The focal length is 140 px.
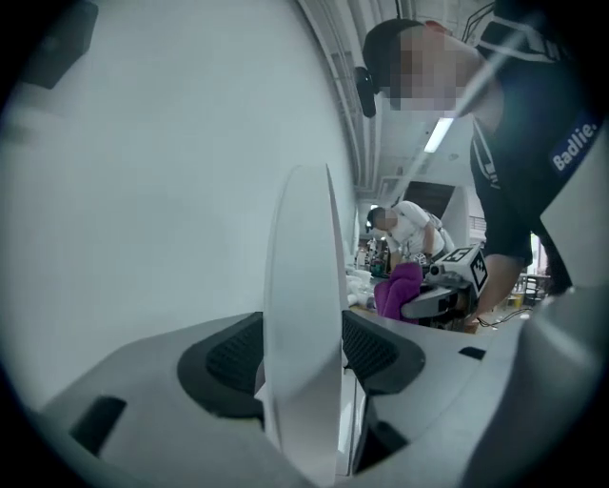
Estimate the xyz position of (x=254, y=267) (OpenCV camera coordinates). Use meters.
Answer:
(-0.171, 0.079, 0.456)

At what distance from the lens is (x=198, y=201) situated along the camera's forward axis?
0.26 meters

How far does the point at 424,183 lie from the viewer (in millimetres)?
2682

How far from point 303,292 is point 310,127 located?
1006 mm

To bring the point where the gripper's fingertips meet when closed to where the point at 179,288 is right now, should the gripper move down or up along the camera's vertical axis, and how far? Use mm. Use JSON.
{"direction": "down", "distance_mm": 40}

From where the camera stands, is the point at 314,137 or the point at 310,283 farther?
the point at 314,137

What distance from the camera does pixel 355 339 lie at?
72 mm

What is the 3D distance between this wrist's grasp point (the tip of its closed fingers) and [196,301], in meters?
0.32

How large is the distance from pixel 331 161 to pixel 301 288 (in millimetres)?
1419

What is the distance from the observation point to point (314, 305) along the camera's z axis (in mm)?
84

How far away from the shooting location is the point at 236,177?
1.152 feet

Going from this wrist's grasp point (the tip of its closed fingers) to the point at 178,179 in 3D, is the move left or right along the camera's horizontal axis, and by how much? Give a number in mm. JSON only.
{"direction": "left", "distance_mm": 259}

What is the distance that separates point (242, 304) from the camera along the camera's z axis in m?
0.41

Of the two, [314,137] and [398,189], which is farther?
[398,189]

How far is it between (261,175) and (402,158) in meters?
3.09

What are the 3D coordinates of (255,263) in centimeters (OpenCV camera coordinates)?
(-16.9, 6.6, 45.9)

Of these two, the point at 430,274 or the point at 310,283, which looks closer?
the point at 310,283

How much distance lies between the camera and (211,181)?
0.936 ft

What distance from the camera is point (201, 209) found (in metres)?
0.27

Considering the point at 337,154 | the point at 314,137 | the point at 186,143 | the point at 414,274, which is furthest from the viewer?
the point at 337,154

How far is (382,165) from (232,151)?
10.512 feet

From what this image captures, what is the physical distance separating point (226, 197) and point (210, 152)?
11.9cm

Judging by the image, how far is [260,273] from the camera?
1.588ft

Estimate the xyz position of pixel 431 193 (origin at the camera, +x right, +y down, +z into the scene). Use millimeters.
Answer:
(3054, -1213, 2761)

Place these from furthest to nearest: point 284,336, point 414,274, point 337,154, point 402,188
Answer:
1. point 402,188
2. point 337,154
3. point 414,274
4. point 284,336

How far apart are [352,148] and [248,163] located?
2.35 metres

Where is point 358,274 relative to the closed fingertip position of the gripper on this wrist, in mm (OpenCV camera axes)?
(316, 137, 752)
